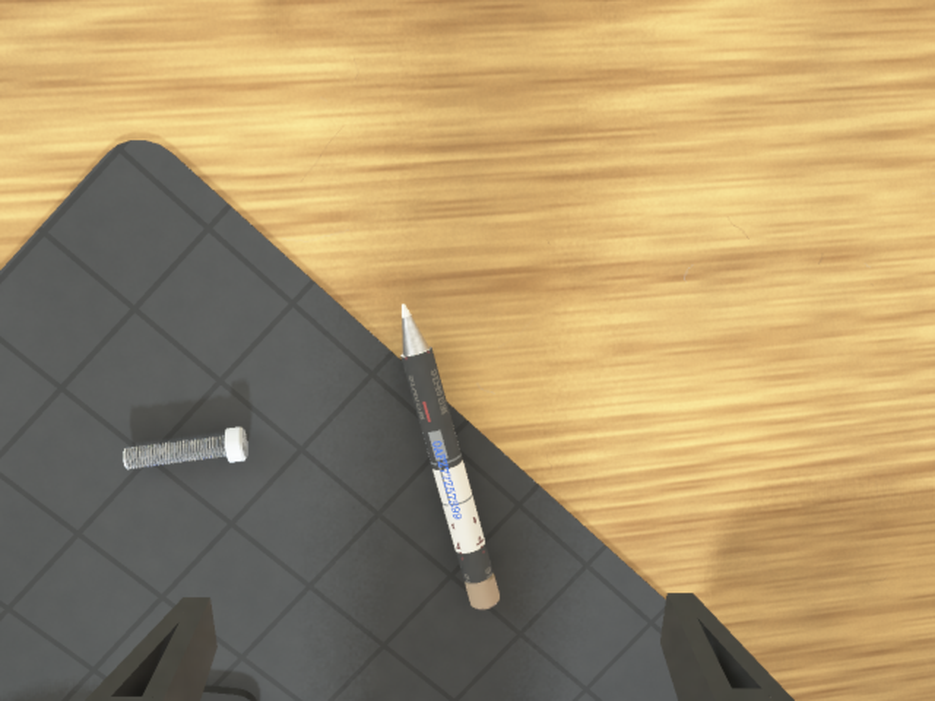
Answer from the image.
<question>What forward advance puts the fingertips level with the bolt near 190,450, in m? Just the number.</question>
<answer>0.067</answer>
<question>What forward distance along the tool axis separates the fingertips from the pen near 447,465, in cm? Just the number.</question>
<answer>7.0</answer>
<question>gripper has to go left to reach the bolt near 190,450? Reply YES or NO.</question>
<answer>YES.</answer>
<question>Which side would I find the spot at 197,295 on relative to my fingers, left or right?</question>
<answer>left</answer>
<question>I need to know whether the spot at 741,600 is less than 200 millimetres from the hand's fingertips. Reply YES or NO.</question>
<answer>YES.</answer>
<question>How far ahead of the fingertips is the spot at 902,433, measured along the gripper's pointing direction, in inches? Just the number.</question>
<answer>3.7</answer>
